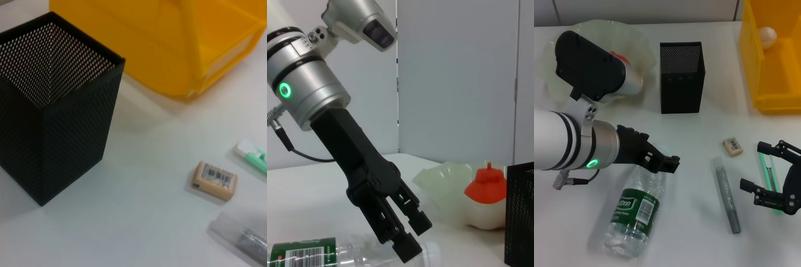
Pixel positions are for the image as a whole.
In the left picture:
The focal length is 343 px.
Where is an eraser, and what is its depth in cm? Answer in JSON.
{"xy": [213, 179], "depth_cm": 28.6}
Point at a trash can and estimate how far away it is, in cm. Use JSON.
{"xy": [160, 40], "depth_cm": 31.5}
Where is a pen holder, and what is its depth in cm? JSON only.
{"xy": [46, 123], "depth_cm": 19.6}
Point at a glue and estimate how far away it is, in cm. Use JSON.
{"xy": [244, 239], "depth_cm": 26.3}
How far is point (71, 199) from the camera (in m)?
0.275
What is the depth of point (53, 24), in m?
0.250
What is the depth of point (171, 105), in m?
0.356
